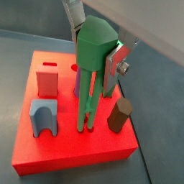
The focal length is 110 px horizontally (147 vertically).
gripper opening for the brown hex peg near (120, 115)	30 millimetres
